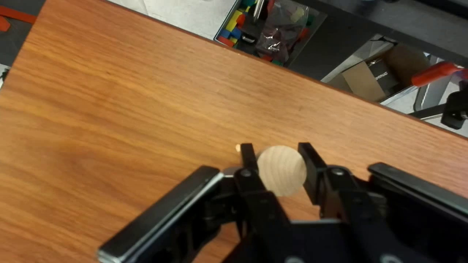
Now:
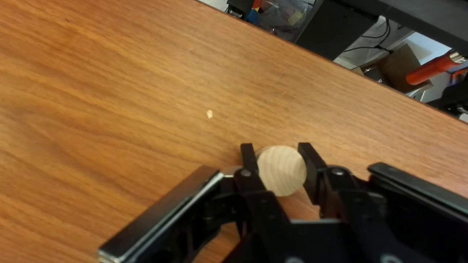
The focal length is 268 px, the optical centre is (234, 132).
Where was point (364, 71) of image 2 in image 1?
[369, 64]
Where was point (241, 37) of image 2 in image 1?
[261, 76]
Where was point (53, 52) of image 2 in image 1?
[99, 103]
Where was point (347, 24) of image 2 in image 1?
[352, 34]
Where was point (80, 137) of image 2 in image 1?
[130, 177]
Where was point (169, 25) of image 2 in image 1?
[196, 70]
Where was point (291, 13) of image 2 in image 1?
[293, 11]
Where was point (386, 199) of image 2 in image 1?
on the gripper
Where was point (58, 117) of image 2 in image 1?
[109, 160]
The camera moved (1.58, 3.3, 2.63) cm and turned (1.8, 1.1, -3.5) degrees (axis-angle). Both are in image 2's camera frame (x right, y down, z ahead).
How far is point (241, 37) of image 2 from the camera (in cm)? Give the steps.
In image 1: (261, 76)
Lens distortion: small
With the camera's turn undone = (261, 76) rotated by (-1.8, -1.1, 3.5) degrees = (259, 86)
Disparity in y = 86 − 37 = 49 px
Pixels from centre = 86 − 132 = -46 px
Depth = (focal length × move down − pixels from centre × move ahead) ÷ disparity = (268 × 3.3 − (-46) × 2.63) ÷ 49 = (884.4 − (-120.98)) ÷ 49 = 1005.38 ÷ 49 = 20.5 cm
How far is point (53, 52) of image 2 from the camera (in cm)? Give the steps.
In image 1: (99, 103)
Lens distortion: small
With the camera's turn undone = (99, 103) rotated by (-1.8, -1.1, 3.5) degrees = (95, 103)
Disparity in y = 103 − 52 = 51 px
Pixels from centre = 103 − 132 = -29 px
Depth = (focal length × move down − pixels from centre × move ahead) ÷ disparity = (268 × 3.3 − (-29) × 2.63) ÷ 51 = (884.4 − (-76.27)) ÷ 51 = 960.67 ÷ 51 = 18.8 cm
